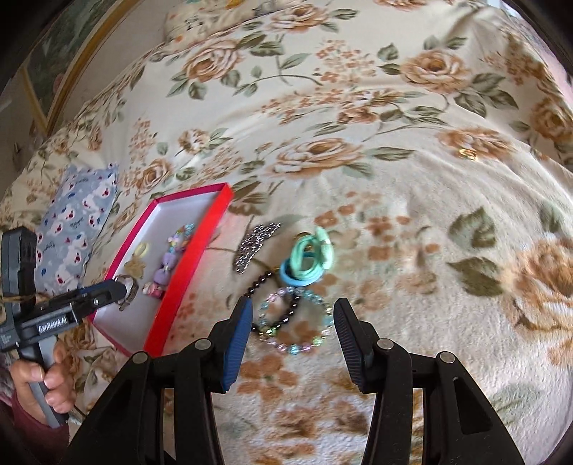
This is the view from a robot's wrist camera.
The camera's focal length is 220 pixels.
[request] Quick check: how far is pixel (306, 269) from pixel (126, 314)? I need it in centimeters. No need to be exact. Digits only.
[reply] 29
[request] distance from camera to pixel (364, 425)? I need it in centimeters. No need to be exact. Digits only.
[reply] 10
[request] Which has the larger distance to the camera, pixel (234, 370) or pixel (198, 84)?
[reply] pixel (198, 84)
[request] Let me know the depth of pixel (126, 314). I need it in centimeters. No need to be exact. Digits only.
[reply] 26
[request] Judging from the image, how far is pixel (198, 84) from pixel (120, 188)? I need it in centimeters. No need to be exact. Digits only.
[reply] 48
[request] Looking at this photo, what's the depth of pixel (412, 142)? I need it in centimeters. No need to be exact. Digits only.
[reply] 27
[request] Is pixel (306, 269) or pixel (120, 188) the nearer one?
[reply] pixel (306, 269)
